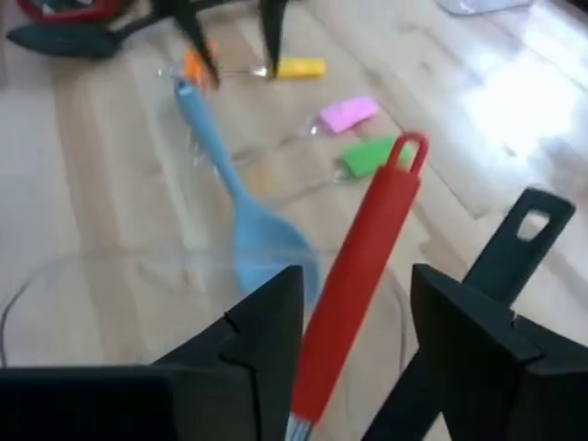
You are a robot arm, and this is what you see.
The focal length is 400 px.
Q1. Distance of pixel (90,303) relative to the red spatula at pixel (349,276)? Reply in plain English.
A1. From the red spatula at pixel (349,276) to pixel (90,303) it is 208 millimetres.

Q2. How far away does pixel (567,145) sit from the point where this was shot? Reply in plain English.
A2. Looking through the camera, pixel (567,145) is about 368 millimetres away.

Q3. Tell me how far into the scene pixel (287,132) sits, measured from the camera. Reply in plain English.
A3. The image puts pixel (287,132) at a depth of 386 millimetres.

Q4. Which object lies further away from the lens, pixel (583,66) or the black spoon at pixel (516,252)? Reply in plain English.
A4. Comparing how far pixel (583,66) and the black spoon at pixel (516,252) are from the camera, the farther is pixel (583,66).

